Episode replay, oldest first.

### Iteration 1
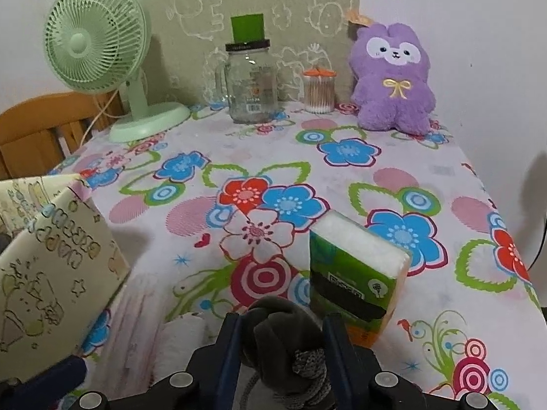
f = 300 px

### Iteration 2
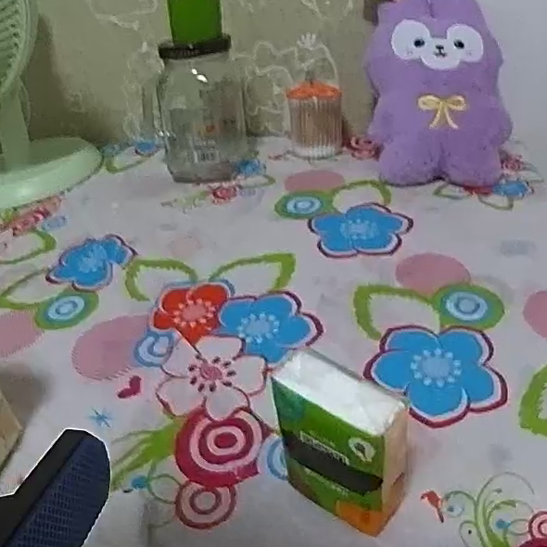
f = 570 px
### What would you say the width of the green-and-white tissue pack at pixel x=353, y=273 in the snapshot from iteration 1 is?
5.3 centimetres.

